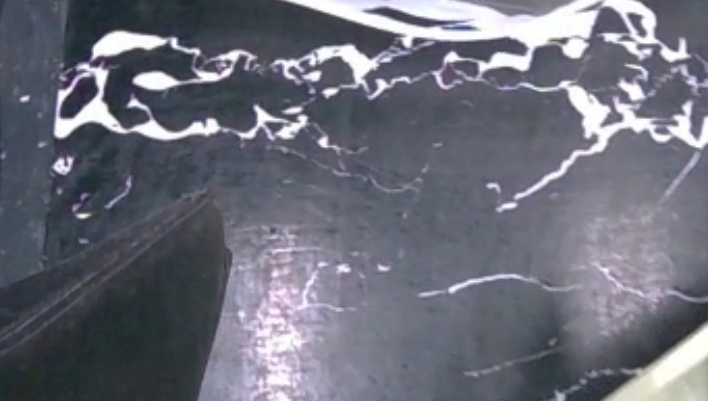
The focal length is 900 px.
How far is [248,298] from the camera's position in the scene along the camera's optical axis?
318mm

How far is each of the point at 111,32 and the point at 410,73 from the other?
11.1 cm

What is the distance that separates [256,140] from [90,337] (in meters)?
0.222

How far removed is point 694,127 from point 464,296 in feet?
0.326

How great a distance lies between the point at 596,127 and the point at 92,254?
8.76 inches

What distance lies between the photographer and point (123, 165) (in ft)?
1.089

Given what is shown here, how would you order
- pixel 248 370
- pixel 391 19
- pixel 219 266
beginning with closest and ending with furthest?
1. pixel 219 266
2. pixel 391 19
3. pixel 248 370

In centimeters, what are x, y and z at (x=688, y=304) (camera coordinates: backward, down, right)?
(-29.4, 3.5, 11.2)

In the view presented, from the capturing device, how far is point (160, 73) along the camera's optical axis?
0.335 meters

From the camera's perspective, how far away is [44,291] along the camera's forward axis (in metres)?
0.107

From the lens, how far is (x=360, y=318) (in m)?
0.311

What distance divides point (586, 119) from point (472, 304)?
0.246ft

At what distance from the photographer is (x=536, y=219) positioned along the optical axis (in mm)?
306

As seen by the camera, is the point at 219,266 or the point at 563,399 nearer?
the point at 219,266

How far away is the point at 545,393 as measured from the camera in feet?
0.976

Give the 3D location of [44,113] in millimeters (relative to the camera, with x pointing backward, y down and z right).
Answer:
(-343, -33, -110)

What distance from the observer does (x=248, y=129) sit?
327 mm

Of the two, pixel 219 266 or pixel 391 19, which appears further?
pixel 391 19

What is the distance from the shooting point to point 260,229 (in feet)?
1.052

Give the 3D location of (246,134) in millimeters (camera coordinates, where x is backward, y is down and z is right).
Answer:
(-327, -24, -37)

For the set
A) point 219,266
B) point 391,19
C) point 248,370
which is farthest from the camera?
point 248,370
